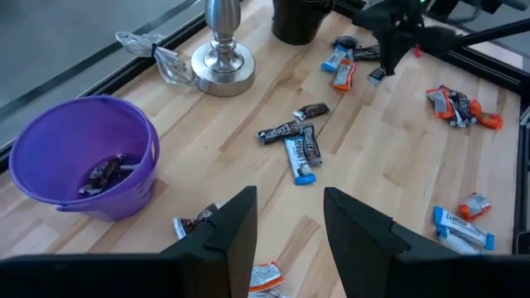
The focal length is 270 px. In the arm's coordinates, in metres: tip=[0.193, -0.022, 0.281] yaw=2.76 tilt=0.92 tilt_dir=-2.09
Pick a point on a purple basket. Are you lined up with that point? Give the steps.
Purple basket: at (58, 145)
Spot straight below the gripper: (236, 280)
Gap right in the image ≈ -0.247 m
Gap up in the image ≈ 0.146 m
Image right, in the arm's axes = (cos(yaw), sin(yaw)) = (cos(2.76), sin(2.76)) = (-0.928, 0.372)
Image up, in the arm's axes = (-sin(yaw), cos(yaw)) = (-0.372, -0.928)
Move = gap right * image right + gap up * image up = -0.247 * (-0.928, 0.372) + 0.146 * (-0.372, -0.928) = (0.175, -0.227) m
New position = tip + move = (0.193, -0.022) + (0.175, -0.227) = (0.368, -0.249) m
Length of the move = sqrt(0.175^2 + (-0.227)^2) = 0.287 m
Lined up (within 0.02 m)? 0.287 >= 0.02, so no
